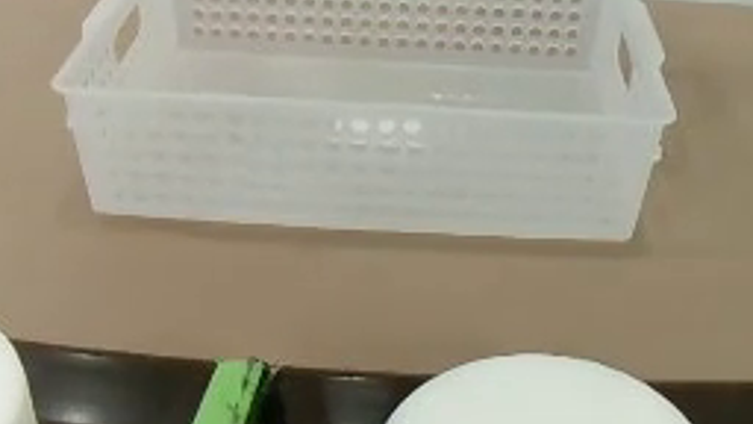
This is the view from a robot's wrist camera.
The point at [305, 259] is 0.0 inches above the tabletop.
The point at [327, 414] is 0.7 inches above the tabletop.
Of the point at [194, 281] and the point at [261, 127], the point at [261, 127] is higher.
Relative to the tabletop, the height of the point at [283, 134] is 2.2 inches.
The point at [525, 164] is 1.8 inches above the tabletop.
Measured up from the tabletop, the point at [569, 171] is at 1.7 inches.
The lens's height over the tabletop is 11.9 inches.
